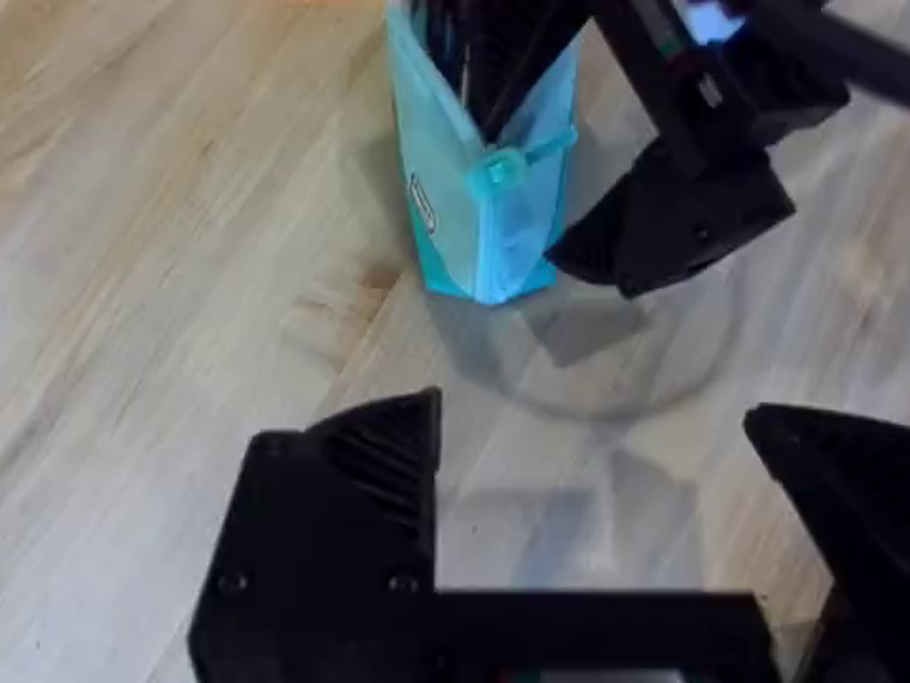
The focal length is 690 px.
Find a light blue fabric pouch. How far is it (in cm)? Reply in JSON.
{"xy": [484, 190], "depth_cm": 32.0}
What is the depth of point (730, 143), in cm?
20.7
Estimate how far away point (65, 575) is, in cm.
36.6
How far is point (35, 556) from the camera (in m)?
0.37
